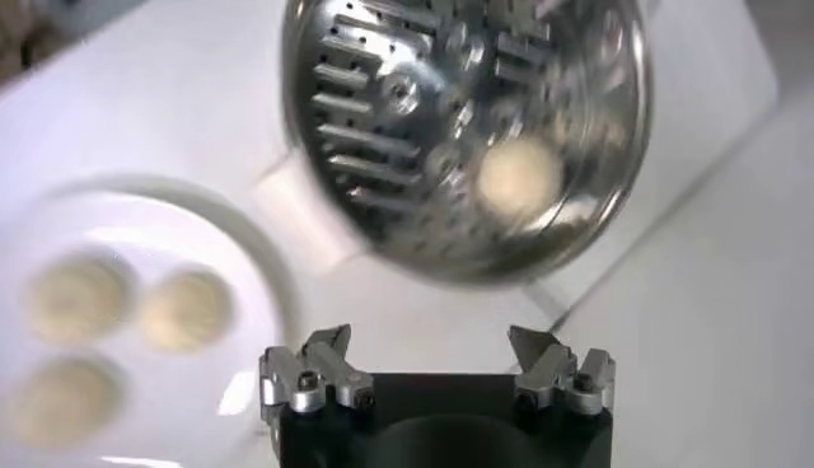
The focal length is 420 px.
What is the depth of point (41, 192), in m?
0.406
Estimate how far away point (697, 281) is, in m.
0.641
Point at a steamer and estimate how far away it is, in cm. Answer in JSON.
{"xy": [382, 115], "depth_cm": 34.8}
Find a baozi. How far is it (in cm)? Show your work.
Position in the image: (515, 179)
Edge pixels: (488, 209), (548, 149)
Apparent span = sqrt((548 - 488)**2 + (209 - 149)**2) = 85 px
True span ~ 7.1 cm
Distance from the camera = focal length * true span / apparent span = 420 * 7.1 / 85 = 35.1 cm
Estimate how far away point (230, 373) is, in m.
0.462
